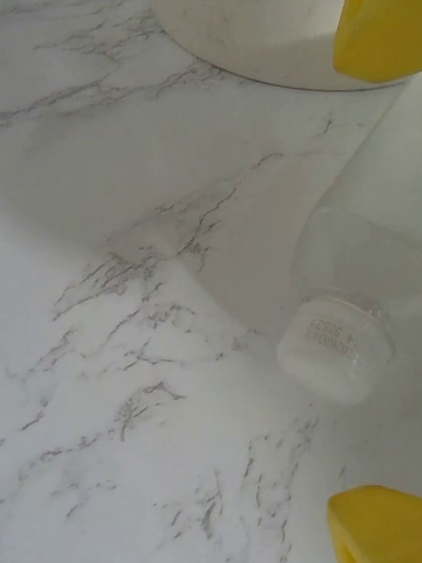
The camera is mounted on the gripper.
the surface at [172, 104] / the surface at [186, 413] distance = 0.167 m
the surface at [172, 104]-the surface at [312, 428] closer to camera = the surface at [312, 428]
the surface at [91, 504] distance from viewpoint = 0.143 m
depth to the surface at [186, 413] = 0.159 m
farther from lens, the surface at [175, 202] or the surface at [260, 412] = the surface at [175, 202]
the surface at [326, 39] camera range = 0.225 m
